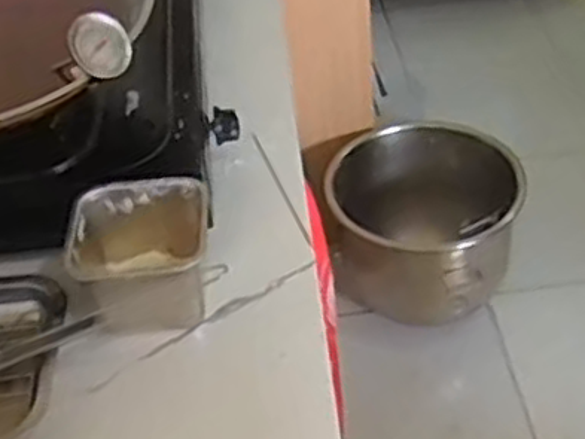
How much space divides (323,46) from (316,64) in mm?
40

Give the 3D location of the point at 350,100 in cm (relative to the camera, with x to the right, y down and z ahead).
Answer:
(10.7, -22.0, 168.5)

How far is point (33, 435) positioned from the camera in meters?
0.733

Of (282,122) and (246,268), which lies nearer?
(246,268)

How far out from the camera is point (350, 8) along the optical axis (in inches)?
60.68

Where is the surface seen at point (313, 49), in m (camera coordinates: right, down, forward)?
(0.038, -0.304, 1.638)

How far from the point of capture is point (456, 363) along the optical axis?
5.284ft

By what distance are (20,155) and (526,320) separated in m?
1.062

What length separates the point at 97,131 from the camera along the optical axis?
0.904 meters

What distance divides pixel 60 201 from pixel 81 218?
6.2 centimetres

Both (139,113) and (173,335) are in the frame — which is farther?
(139,113)

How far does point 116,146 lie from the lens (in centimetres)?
91.2

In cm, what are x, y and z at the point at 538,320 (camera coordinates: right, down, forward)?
(44.5, 18.3, 163.5)

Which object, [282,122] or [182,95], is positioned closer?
[182,95]

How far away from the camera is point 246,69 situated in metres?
1.084

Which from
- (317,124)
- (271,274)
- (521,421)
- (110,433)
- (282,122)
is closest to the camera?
(110,433)

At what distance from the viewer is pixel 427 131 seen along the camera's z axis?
1629 millimetres

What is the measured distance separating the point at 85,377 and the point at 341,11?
3.156 ft

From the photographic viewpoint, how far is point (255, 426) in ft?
2.530

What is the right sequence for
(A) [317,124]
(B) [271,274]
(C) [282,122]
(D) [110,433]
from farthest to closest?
(A) [317,124] → (C) [282,122] → (B) [271,274] → (D) [110,433]

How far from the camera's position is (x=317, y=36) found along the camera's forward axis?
1.623 metres

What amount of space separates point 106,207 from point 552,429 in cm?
99.0

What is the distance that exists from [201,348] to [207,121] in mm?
248
